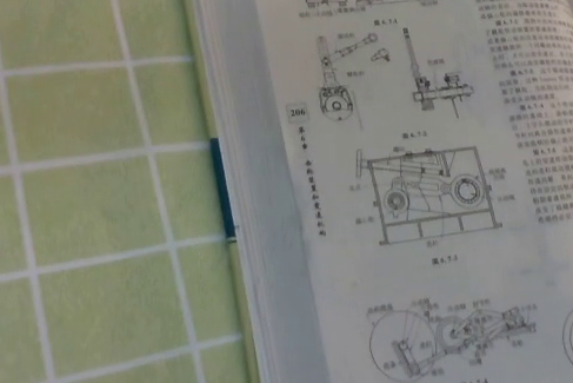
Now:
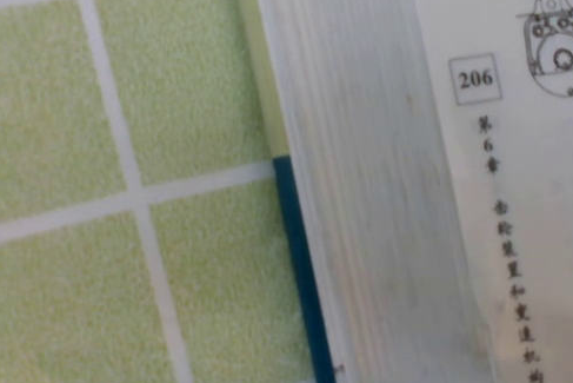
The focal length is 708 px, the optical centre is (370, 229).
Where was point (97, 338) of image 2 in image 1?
[128, 207]
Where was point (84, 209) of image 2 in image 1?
[125, 153]
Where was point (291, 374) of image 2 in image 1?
[214, 229]
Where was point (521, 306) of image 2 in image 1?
[317, 203]
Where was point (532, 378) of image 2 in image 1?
[320, 233]
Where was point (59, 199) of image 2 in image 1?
[114, 148]
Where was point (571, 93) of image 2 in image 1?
[339, 119]
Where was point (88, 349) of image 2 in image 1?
[124, 210]
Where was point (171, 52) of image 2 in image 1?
[167, 92]
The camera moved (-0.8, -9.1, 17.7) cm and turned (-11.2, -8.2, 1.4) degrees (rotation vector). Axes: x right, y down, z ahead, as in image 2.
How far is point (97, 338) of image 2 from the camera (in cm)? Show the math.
In image 1: (128, 207)
Lens distortion: small
Without the rotation = (128, 207) rotated by (11.2, 8.2, -1.4) degrees = (230, 74)
Shift in y = 74 − 338 = -264 px
Pixels from centre = 74 − 229 = -155 px
Depth = (focal length × move down − pixels from centre × move ahead) ÷ shift = (708 × (-9.1) − (-155) × 17.7) ÷ (-264) = (-6442.8 − (-2743.5)) ÷ (-264) = -3699.3 ÷ (-264) = 14.0 cm
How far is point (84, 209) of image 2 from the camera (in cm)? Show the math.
In image 1: (125, 153)
Lens distortion: small
Without the rotation = (125, 153) rotated by (11.2, 8.2, -1.4) degrees = (223, 19)
Shift in y = 19 − 209 = -190 px
Pixels from centre = 19 − 229 = -210 px
Depth = (focal length × move down − pixels from centre × move ahead) ÷ shift = (708 × (-9.1) − (-210) × 17.7) ÷ (-190) = (-6442.8 − (-3717)) ÷ (-190) = -2725.8 ÷ (-190) = 14.3 cm
